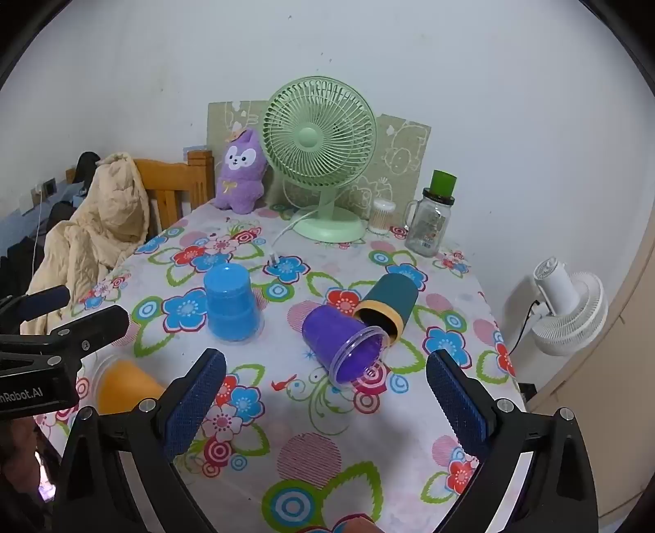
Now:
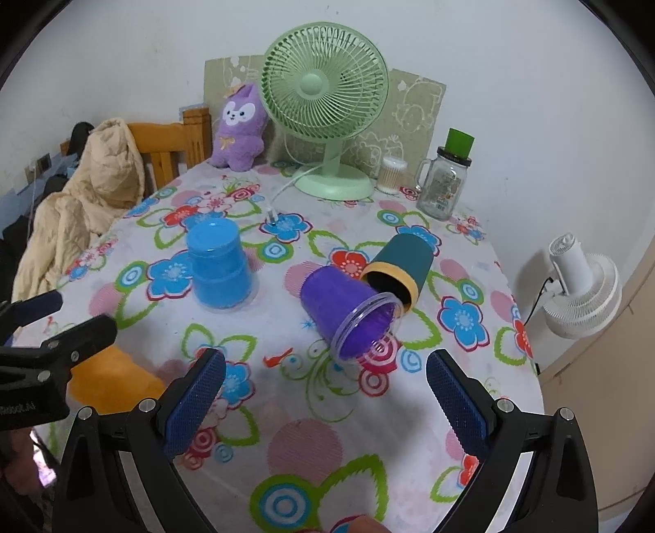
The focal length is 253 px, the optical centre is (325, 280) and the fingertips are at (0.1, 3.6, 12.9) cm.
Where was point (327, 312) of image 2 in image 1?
[325, 344]
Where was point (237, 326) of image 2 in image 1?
[247, 356]
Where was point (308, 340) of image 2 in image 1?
[310, 368]
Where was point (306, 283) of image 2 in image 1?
[306, 319]
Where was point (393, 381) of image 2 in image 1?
[383, 401]
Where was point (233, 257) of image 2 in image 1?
[245, 298]
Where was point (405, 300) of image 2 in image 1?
[391, 333]
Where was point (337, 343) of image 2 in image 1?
[334, 369]
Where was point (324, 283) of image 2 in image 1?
[322, 319]
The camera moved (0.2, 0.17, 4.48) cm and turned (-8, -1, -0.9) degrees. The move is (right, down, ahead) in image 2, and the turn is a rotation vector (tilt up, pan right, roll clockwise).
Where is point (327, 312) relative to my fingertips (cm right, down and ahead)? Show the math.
Same point in image 1: (325, 344)
Lens distortion: small
With the camera's turn undone = (325, 344) rotated by (8, 1, 0.9) degrees = (329, 307)
Shift in y = 307 − 312 = -5 px, too small to triangulate
Depth ≈ 20.5 cm
Right of the camera = (x − centre x) × depth / focal length = (327 − 325) × 20.5 / 253 = 0.2 cm
Down from the camera = (y − centre y) × depth / focal length = (312 − 280) × 20.5 / 253 = 2.6 cm
Offset = (right, down, depth) − fingertips = (0.2, 2.6, 20.5) − (0.1, 3.6, 12.9) = (0.1, -1.0, 7.6) cm
If I closed now, would that point be between the fingertips? no
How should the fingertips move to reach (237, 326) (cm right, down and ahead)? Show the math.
Same point in image 1: (247, 356)
Lens distortion: small
With the camera's turn undone = (247, 356) rotated by (8, 1, 0.9) degrees = (253, 317)
Shift in x = 253 − 237 = 16 px
Pixels from centre = 253 − 325 = -72 px
Depth = (focal length × move right − pixels from centre × move ahead) / shift = (253 × 0.2 − (-72) × 4.48) / 16 = (50.6 − (-322.56)) / 16 = 373.16 / 16 = 23.3 cm
Right of the camera ≈ -8.6 cm
Down from the camera ≈ 4.4 cm
Offset = (right, down, depth) − fingertips = (-8.6, 4.4, 23.3) − (0.1, 3.6, 12.9) = (-8.7, 0.8, 10.4) cm
If I closed now, would that point be between the fingertips? no
